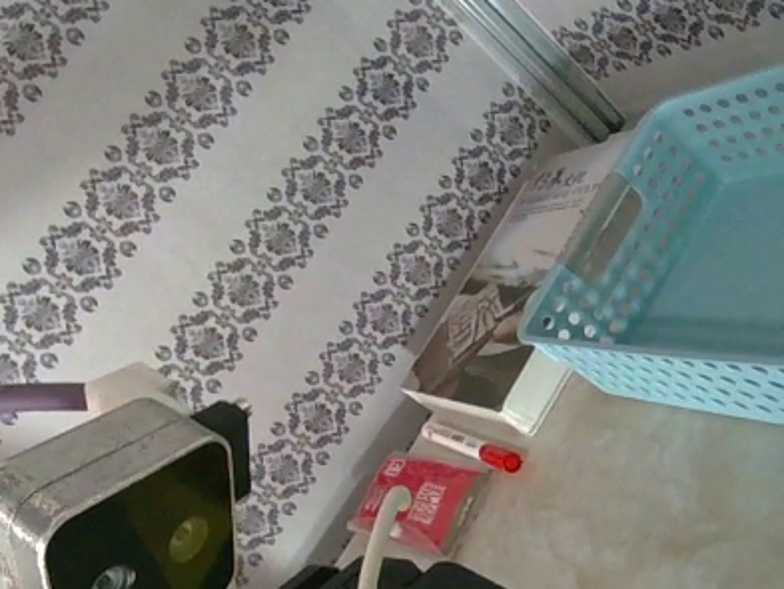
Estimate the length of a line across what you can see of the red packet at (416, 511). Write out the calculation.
Actual size ≈ 7.7 cm
Opposite edges: (406, 543), (433, 460)
Size in the image = sqrt((433 - 406)^2 + (543 - 460)^2) = 87 px
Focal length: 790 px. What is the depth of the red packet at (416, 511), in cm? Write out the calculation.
Distance = focal length * actual size / size in the image = 790 * 7.7 / 87 = 69.9 cm
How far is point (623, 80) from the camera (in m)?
0.764
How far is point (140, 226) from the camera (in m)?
0.693
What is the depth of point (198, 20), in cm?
68.6
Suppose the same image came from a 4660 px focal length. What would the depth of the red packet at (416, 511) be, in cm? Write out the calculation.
Distance = focal length * actual size / size in the image = 4660 * 7.7 / 87 = 412.4 cm
